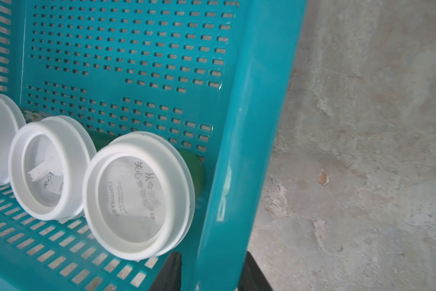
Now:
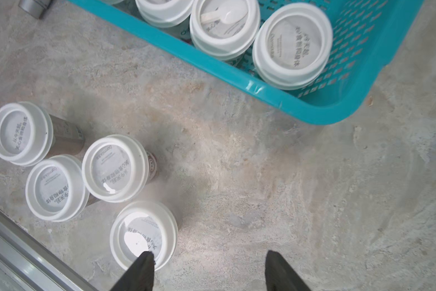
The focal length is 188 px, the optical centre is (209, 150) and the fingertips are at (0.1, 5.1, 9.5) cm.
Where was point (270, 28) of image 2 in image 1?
[98, 177]
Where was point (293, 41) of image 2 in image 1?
[136, 189]
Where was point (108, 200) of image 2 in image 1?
out of view
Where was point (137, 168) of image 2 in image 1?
out of view
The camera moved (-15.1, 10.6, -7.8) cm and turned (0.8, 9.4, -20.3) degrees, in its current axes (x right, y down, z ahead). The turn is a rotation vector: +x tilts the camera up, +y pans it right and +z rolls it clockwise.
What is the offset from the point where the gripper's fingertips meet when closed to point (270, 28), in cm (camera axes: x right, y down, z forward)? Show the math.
Match in image 1: (98, 177)
Lens distortion: small
Corrected for the turn = (98, 177) rotated by (-0.8, -9.4, 20.3) degrees = (48, 132)
Parallax in x = 48 - 270 = -222 px
Pixels from centre = 48 - 209 = -161 px
Depth = (focal length * move right - pixels from centre * move ahead) / parallax = (188 * (-15.1) - (-161) * (-7.8)) / (-222) = (-2838.8 - 1255.8) / (-222) = -4094.6 / (-222) = 18.4 cm
Right of the camera ≈ 6.0 cm
Down from the camera ≈ -11.1 cm
From the fingertips = (right, down, depth) - fingertips = (6.0, -11.1, 18.4) - (0.1, 5.1, 9.5) = (5.9, -16.2, 8.9) cm
Between the fingers? no
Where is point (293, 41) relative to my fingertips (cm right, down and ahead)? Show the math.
Match in image 1: (136, 189)
Lens distortion: small
Corrected for the turn = (136, 189) rotated by (-0.8, -9.4, 20.3) degrees = (87, 159)
Parallax in x = 87 - 293 = -206 px
Pixels from centre = 87 - 209 = -122 px
Depth = (focal length * move right - pixels from centre * move ahead) / parallax = (188 * (-15.1) - (-122) * (-7.8)) / (-206) = (-2838.8 - 951.6) / (-206) = -3790.4 / (-206) = 18.4 cm
Right of the camera ≈ 8.2 cm
Down from the camera ≈ -10.0 cm
From the fingertips = (right, down, depth) - fingertips = (8.2, -10.0, 18.4) - (0.1, 5.1, 9.5) = (8.1, -15.1, 8.9) cm
Between the fingers? no
